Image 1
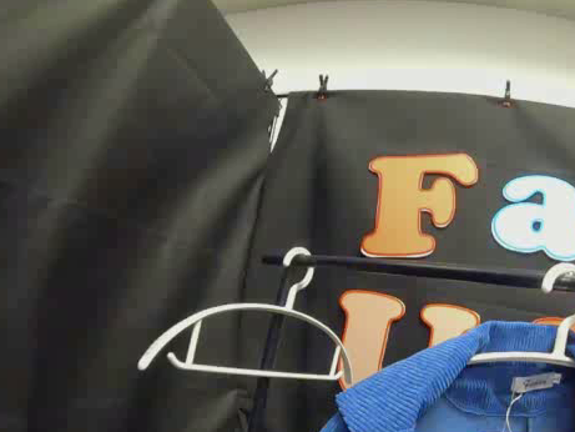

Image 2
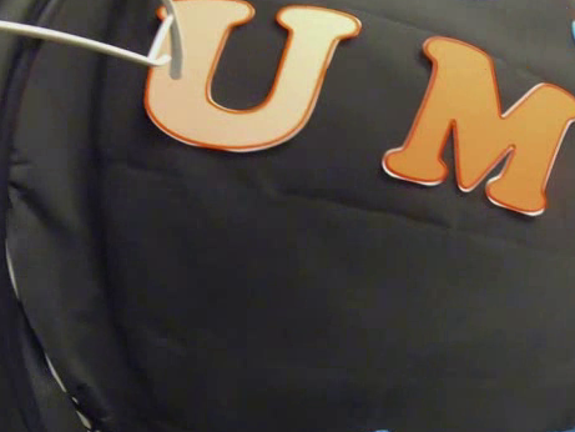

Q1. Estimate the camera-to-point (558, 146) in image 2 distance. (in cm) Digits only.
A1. 64.3

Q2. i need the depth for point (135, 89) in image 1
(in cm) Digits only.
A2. 66.3

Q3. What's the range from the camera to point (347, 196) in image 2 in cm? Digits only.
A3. 67.6

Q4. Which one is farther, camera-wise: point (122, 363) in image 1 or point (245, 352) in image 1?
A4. point (245, 352) in image 1

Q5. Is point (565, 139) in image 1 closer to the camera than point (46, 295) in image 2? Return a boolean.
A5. false

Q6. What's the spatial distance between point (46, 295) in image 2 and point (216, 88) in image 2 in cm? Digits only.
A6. 52.9

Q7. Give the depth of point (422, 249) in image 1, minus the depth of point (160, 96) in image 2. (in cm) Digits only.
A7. 25.3

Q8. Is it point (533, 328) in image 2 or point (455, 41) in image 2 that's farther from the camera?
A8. point (533, 328) in image 2

